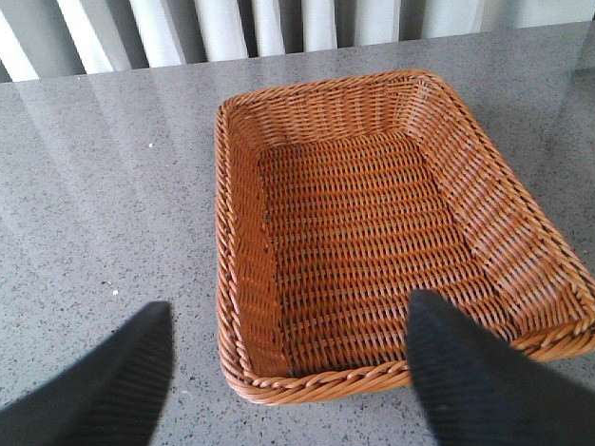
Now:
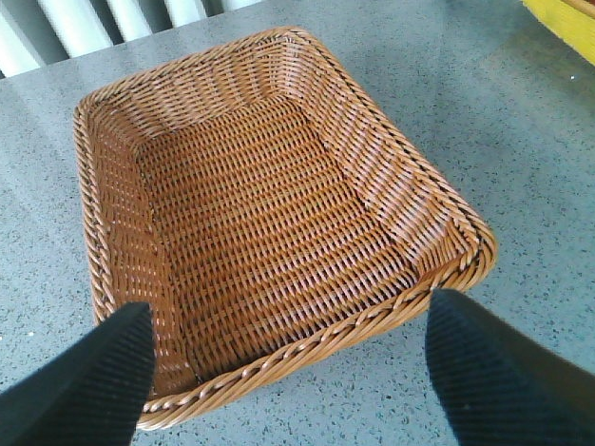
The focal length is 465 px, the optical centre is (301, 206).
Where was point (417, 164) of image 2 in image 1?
[540, 223]
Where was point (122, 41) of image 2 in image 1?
[256, 55]
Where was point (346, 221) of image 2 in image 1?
[451, 262]
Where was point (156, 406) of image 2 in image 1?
[266, 384]
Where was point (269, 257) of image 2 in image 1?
[370, 278]
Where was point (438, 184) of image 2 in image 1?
[560, 247]
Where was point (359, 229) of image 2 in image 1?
[463, 274]
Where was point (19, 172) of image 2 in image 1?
[152, 152]
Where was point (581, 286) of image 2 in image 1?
out of view
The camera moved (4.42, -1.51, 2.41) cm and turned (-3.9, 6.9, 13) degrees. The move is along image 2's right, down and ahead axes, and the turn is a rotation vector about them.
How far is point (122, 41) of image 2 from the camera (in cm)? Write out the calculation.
Match in image 1: (256, 55)
Lens distortion: small
With the camera's turn undone = (256, 55) rotated by (3.9, -6.9, -13) degrees = (159, 37)
Disparity in x = 159 - 122 = 37 px
Pixels from centre = 159 - 301 = -142 px
Depth = (focal length * move right - pixels from centre * move ahead) / disparity = (465 * 4.42 - (-142) * 2.41) / 37 = (2055.3 - (-342.22)) / 37 = 2397.52 / 37 = 64.8 cm
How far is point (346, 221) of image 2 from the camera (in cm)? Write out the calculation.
Match in image 1: (451, 262)
Lens distortion: small
With the camera's turn undone = (451, 262) rotated by (3.9, -6.9, -13) degrees = (396, 201)
Disparity in x = 396 - 346 = 50 px
Pixels from centre = 396 - 301 = 95 px
Depth = (focal length * move right - pixels from centre * move ahead) / disparity = (465 * 4.42 - 95 * 2.41) / 50 = (2055.3 - 228.95) / 50 = 1826.35 / 50 = 36.5 cm
